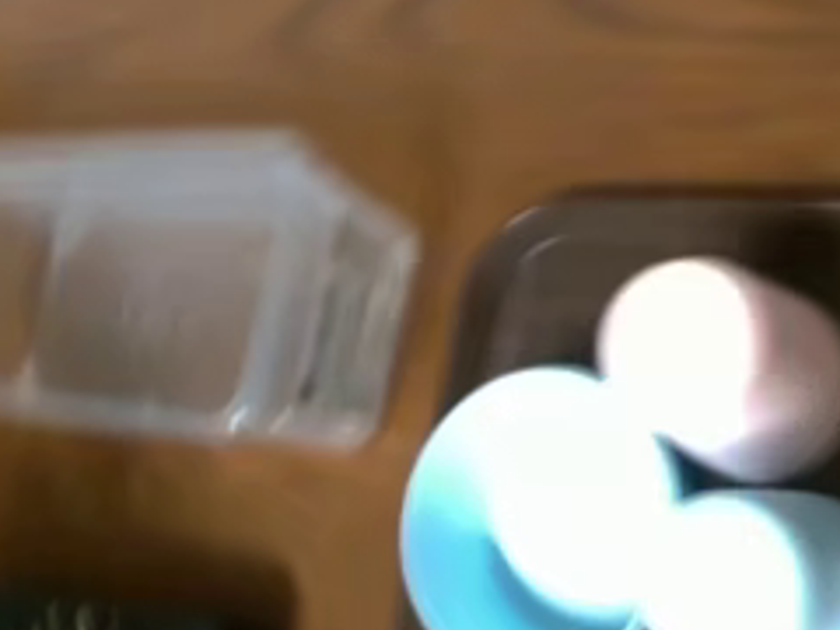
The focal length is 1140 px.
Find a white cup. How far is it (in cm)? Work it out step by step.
Location: (729, 365)
Opposite edges: (687, 454), (771, 285)
Apparent size = sqrt((771 - 687)^2 + (454 - 285)^2) = 189 px
Actual size ≈ 6.6 cm
Depth = focal length * actual size / apparent size = 1140 * 6.6 / 189 = 39.8 cm
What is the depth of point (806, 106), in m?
0.476
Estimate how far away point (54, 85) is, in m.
0.764
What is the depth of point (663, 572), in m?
0.362
